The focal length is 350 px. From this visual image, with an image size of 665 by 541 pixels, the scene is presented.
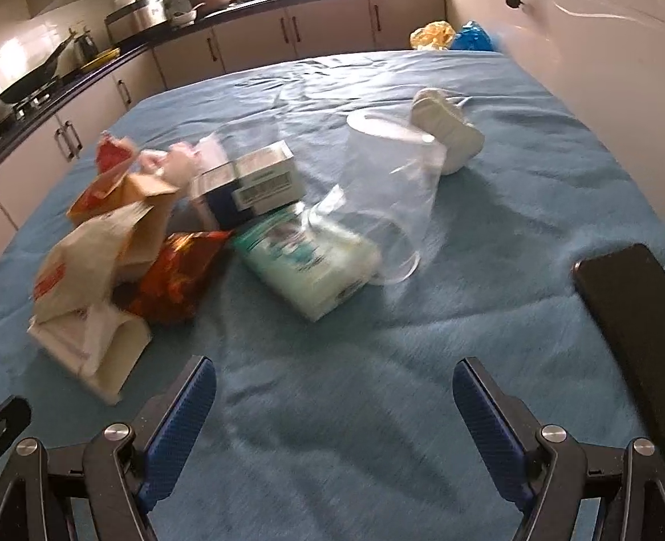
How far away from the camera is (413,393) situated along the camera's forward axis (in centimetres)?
15.0

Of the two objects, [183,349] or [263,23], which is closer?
[183,349]

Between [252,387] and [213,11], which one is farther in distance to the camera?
[213,11]

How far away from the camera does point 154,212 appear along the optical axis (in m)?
0.20

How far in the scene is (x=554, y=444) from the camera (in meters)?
0.06

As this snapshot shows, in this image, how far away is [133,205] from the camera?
182 mm

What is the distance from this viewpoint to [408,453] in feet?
0.43

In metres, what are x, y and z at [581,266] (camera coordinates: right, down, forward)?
(0.147, -0.002, 0.168)

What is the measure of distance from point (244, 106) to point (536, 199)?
1.225 feet

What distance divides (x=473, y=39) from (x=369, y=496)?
40.33 inches

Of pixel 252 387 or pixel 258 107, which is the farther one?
pixel 258 107

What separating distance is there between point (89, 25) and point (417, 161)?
243.8cm

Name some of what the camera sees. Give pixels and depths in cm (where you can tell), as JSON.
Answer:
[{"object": "mint-green tissue pack", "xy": [306, 264], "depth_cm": 18.6}, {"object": "clear plastic cup", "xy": [392, 189]}, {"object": "red snack wrapper", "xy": [175, 275], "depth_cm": 19.3}]

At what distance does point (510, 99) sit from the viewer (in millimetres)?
340

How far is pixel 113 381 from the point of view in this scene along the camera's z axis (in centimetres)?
16.4

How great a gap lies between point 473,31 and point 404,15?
67.8 cm

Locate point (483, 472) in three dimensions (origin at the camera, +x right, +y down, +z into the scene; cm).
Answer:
(6.4, 8.5, 12.0)

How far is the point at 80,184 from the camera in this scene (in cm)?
37.1
